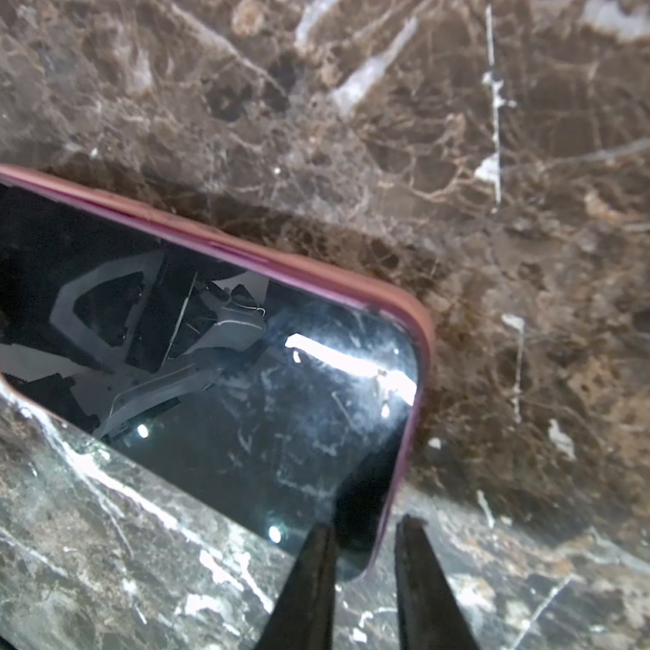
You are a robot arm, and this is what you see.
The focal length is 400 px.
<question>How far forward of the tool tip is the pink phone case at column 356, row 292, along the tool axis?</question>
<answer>approximately 19 millimeters</answer>
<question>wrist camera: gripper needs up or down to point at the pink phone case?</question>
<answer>up</answer>
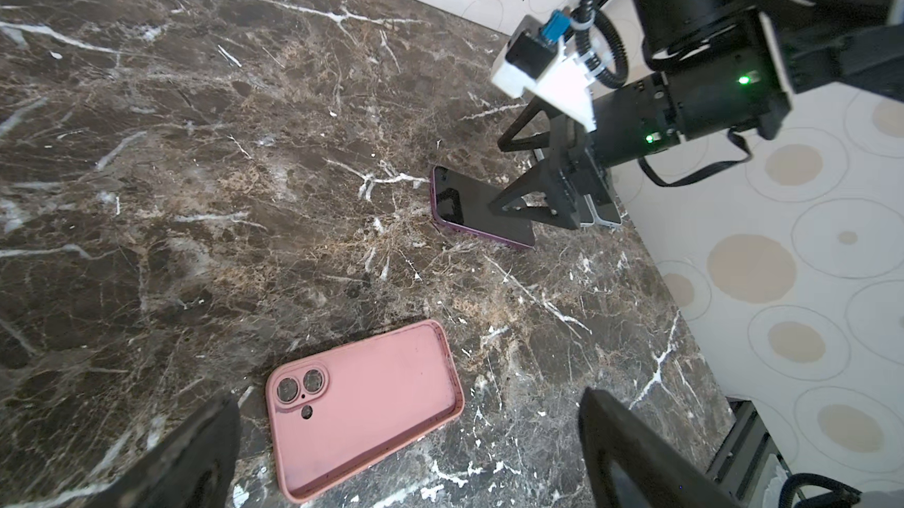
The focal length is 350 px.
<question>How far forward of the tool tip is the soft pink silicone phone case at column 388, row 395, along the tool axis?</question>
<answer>approximately 119 millimeters</answer>
